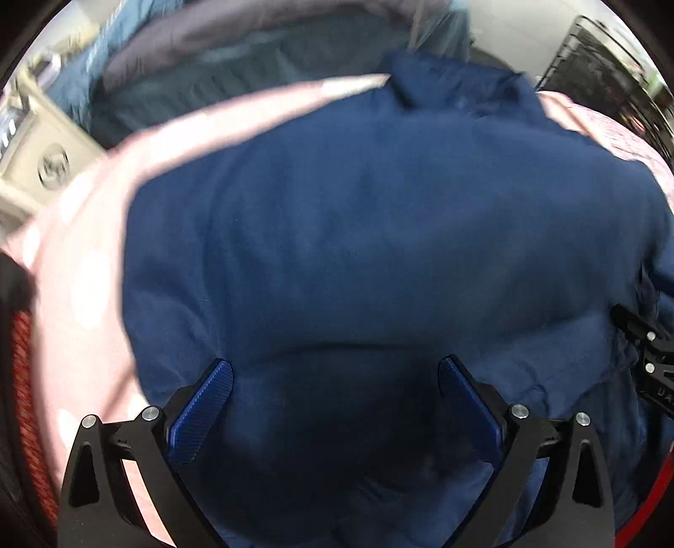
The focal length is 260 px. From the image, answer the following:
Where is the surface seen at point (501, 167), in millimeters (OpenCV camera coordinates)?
(108, -77, 130)

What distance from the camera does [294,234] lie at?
0.133 m

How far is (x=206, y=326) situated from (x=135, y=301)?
6.7 centimetres

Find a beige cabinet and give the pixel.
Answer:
(37, 143)

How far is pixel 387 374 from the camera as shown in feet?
0.390

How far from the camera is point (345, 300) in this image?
0.126 m

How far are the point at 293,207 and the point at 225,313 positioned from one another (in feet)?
0.225

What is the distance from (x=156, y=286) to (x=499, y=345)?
0.206m

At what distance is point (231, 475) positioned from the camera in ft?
0.356

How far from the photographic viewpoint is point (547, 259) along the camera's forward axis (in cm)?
11.7

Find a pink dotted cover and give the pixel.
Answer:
[80,269]

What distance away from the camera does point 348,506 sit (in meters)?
0.100

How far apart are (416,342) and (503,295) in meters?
0.056

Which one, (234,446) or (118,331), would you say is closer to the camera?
(234,446)

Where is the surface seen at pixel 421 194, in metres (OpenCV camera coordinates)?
(0.046, -0.049, 0.130)

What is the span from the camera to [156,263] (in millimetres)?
140

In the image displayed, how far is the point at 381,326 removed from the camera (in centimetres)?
12.3

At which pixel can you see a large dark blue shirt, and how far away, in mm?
(357,237), 129 mm
